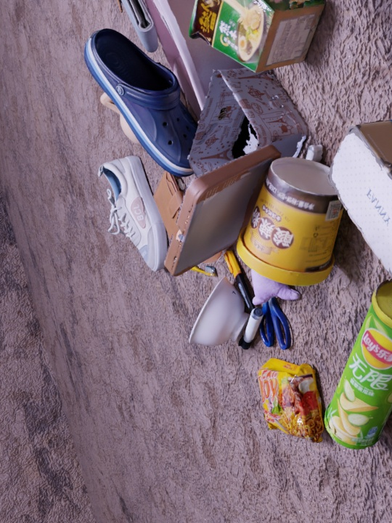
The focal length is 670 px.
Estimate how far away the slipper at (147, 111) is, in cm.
101.0
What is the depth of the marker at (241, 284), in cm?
103.3
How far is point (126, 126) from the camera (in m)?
1.070
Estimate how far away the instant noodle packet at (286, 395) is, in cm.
95.8
